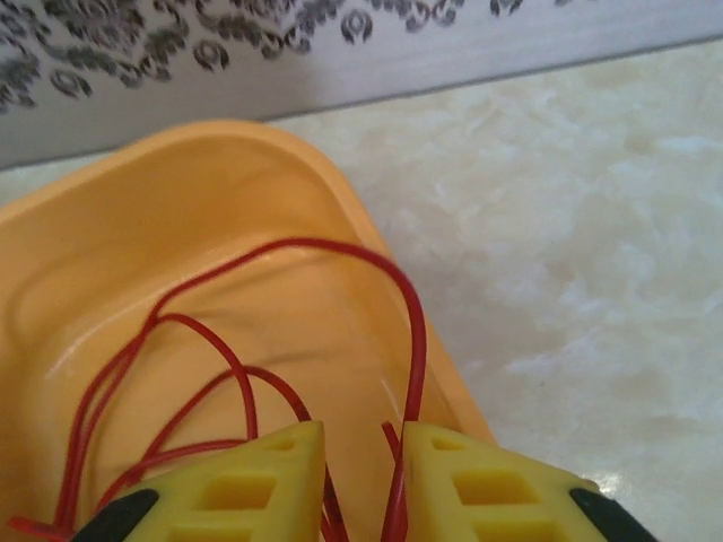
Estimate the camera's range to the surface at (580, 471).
157 millimetres
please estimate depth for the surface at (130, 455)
168 millimetres
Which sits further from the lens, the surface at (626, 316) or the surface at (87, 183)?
the surface at (626, 316)
